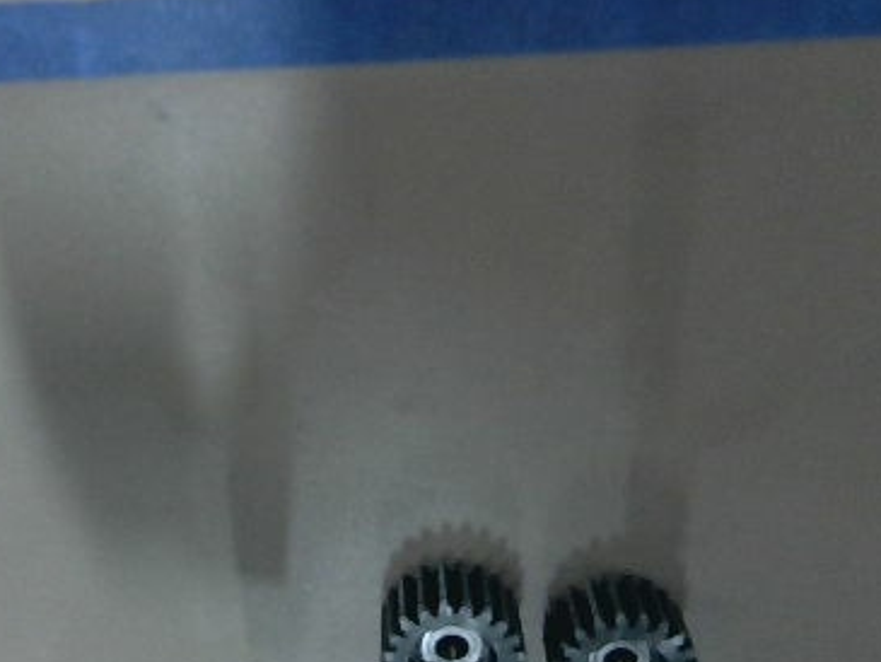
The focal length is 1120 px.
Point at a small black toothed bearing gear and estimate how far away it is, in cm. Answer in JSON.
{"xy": [454, 648], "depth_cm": 17.2}
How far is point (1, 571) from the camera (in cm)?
17.3
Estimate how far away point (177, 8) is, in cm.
14.1
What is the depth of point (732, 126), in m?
0.146
